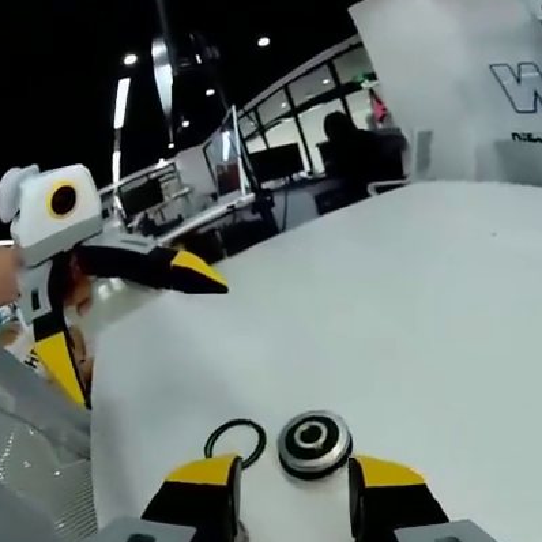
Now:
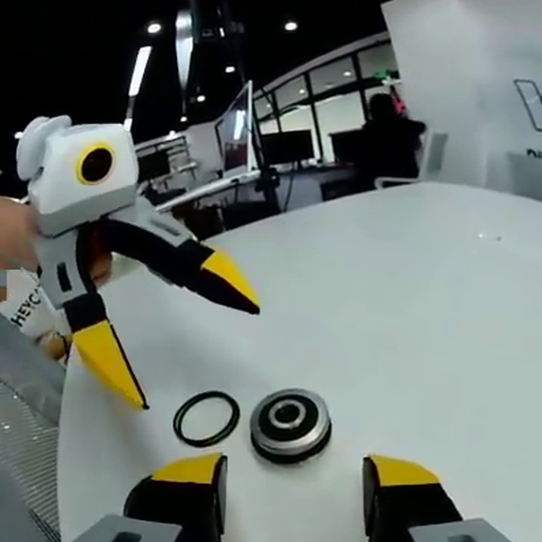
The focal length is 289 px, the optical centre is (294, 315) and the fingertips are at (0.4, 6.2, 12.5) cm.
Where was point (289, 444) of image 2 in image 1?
[313, 462]
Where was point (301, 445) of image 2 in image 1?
[325, 462]
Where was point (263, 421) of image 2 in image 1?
[289, 443]
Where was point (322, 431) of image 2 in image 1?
[343, 447]
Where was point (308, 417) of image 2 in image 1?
[330, 436]
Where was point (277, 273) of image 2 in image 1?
[279, 290]
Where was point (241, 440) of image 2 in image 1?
[270, 461]
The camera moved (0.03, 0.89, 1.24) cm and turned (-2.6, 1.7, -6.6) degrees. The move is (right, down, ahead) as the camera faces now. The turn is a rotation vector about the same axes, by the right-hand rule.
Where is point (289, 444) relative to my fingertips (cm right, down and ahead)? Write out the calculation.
Same point in image 1: (313, 462)
Lens distortion: too large to triangulate
Depth by eye ≈ 13.1 cm
Right of the camera ≈ -0.3 cm
Down from the camera ≈ 6.3 cm
Offset = (right, down, depth) - fingertips = (-0.3, 6.3, 13.1) - (0.4, 6.2, 12.5) = (-0.7, 0.1, 0.6) cm
Would closing now pinch that exact spot? maybe
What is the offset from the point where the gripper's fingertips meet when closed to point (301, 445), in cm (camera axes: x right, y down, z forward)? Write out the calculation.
Same point in image 1: (325, 462)
Lens distortion: too large to triangulate
Depth by eye ≈ 13.0 cm
Right of the camera ≈ 0.3 cm
Down from the camera ≈ 6.3 cm
Offset = (right, down, depth) - fingertips = (0.3, 6.3, 13.0) - (0.4, 6.2, 12.5) = (-0.1, 0.1, 0.5) cm
Would closing now pinch that exact spot? yes
